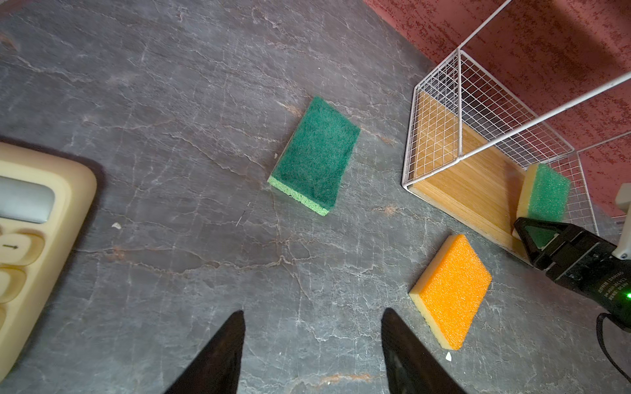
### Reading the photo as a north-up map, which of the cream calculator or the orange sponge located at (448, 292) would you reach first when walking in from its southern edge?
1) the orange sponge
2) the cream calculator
1)

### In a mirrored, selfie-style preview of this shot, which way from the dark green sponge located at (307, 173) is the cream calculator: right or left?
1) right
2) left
1)

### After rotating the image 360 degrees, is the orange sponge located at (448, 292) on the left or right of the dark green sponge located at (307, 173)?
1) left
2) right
2)

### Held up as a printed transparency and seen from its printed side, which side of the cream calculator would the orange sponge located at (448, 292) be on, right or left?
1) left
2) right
2)

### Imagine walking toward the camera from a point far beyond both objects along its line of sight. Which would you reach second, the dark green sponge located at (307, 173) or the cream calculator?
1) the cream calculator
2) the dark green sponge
1)

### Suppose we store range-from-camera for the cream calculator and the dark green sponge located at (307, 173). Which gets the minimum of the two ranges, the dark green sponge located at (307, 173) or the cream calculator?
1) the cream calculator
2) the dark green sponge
1)

